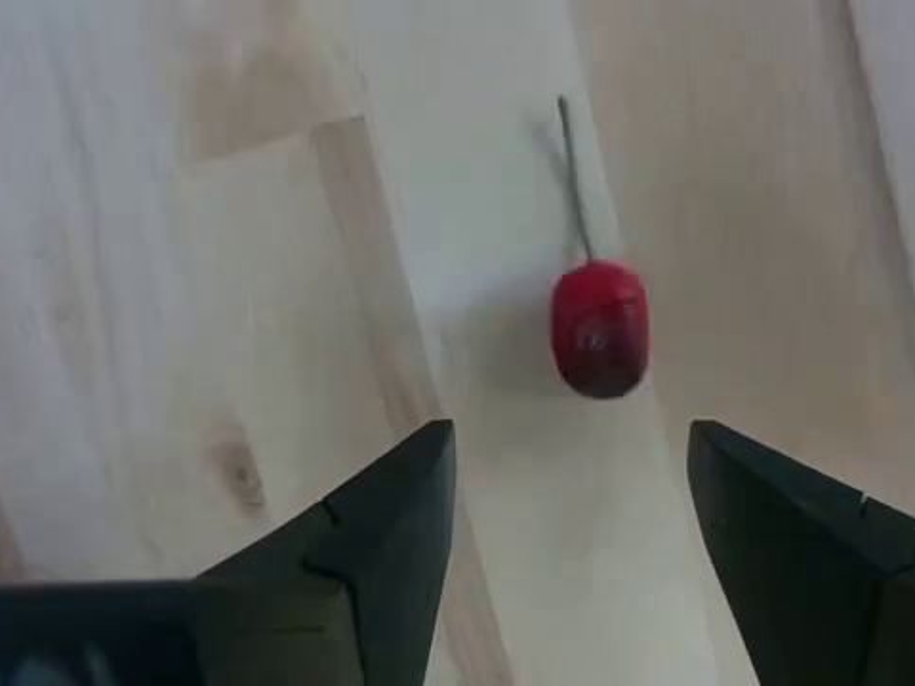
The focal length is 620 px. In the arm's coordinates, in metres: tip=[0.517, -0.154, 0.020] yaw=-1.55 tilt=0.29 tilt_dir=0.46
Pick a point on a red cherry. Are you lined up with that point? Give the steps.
Red cherry: at (599, 330)
Where the gripper would land: (593, 421)
Gap right in the image ~ 0.001 m
Gap up in the image ~ 0.019 m
Image right, in the arm's axes = (cos(yaw), sin(yaw)) = (cos(-1.55), sin(-1.55)) = (0.021, -1.000)
Image up, in the arm's axes = (-sin(yaw), cos(yaw)) = (1.000, 0.021)
Move = gap right * image right + gap up * image up = 0.001 * (0.021, -1.000) + 0.019 * (1.000, 0.021) = (0.019, -0.001) m
New position = tip + move = (0.517, -0.154) + (0.019, -0.001) = (0.536, -0.155) m
Length of the move = sqrt(0.019**2 + (-0.001)**2) = 0.019 m
Lined up (within 0.02 m)? 0.019 < 0.02, so yes
